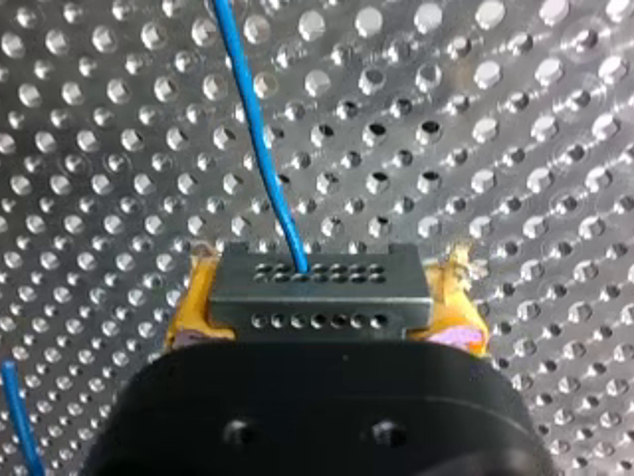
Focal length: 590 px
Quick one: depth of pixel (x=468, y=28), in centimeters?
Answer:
Approximately 20.0 centimeters.
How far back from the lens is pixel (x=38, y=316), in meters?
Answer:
Approximately 0.308 meters.
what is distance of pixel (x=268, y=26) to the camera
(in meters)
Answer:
Approximately 0.213 meters.
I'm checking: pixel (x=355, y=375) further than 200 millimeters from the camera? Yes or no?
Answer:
No.
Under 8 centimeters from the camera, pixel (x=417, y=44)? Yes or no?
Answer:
No.
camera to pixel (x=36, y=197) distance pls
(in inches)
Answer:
Approximately 10.6 inches.
